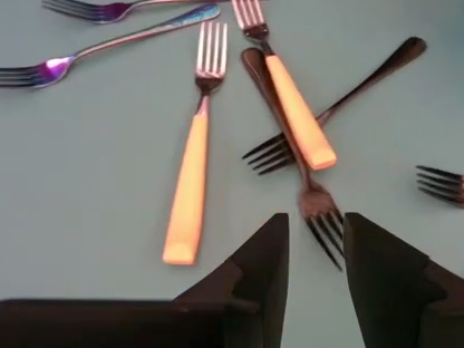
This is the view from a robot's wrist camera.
Horizontal side of the fingertips where the rounded peach-orange handle at column 186, row 210 appears: left
The answer for where the orange handle at column 316, row 150 is vertically in the image relative to the rounded peach-orange handle at column 186, row 210 is up.
The side of the image the rounded peach-orange handle at column 186, row 210 must move toward to reach the orange handle at column 316, row 150 is the right.
To get the slim dark fork at column 273, row 156 to the position of the rounded peach-orange handle at column 186, row 210, move it in camera terms 6 cm to the left, 3 cm down and 3 cm back.
